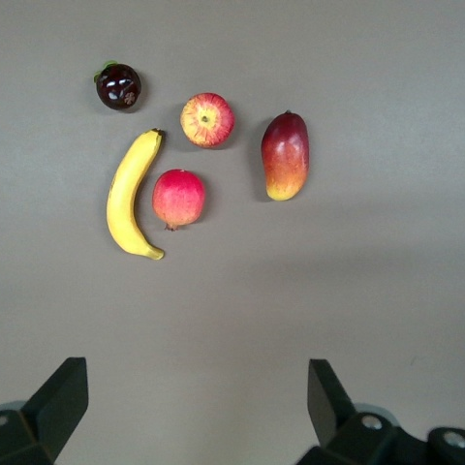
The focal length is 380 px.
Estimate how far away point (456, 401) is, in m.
0.637
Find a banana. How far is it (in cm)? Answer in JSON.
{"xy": [126, 232], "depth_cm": 54.7}
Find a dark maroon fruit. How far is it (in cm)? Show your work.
Position in the image: (117, 81)
Endpoints: (117, 63), (117, 108)
Size in the image = 108 - 63 = 45 px
Actual size ≈ 5.8 cm
Depth = focal length · actual size / size in the image = 380 · 5.8 / 45 = 49.0 cm
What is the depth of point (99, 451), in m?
0.637
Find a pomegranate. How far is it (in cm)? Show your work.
Position in the image: (177, 201)
Endpoints: (167, 172), (190, 223)
Size in the image = √((190 - 167)² + (223 - 172)²) = 56 px
Actual size ≈ 7.7 cm
Depth = focal length · actual size / size in the image = 380 · 7.7 / 56 = 52.2 cm
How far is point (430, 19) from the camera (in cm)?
54.0
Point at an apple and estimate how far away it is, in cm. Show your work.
Position in the image: (208, 118)
Endpoints: (195, 95), (219, 144)
Size in the image = √((219 - 195)² + (144 - 95)²) = 55 px
Actual size ≈ 7.1 cm
Depth = focal length · actual size / size in the image = 380 · 7.1 / 55 = 49.1 cm
